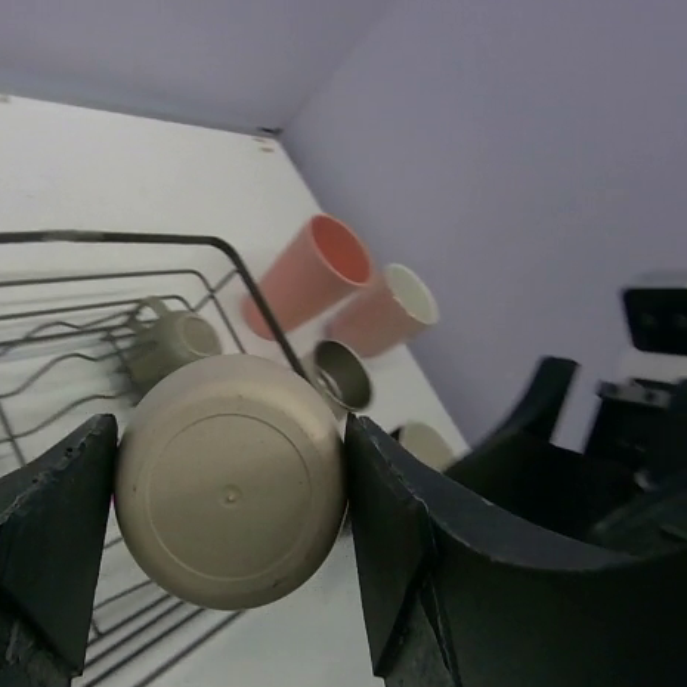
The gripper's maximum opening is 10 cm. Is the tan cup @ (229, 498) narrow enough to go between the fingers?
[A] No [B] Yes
B
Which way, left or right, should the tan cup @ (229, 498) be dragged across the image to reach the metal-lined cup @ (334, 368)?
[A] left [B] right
B
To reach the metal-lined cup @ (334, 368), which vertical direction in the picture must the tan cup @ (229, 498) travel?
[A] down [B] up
B
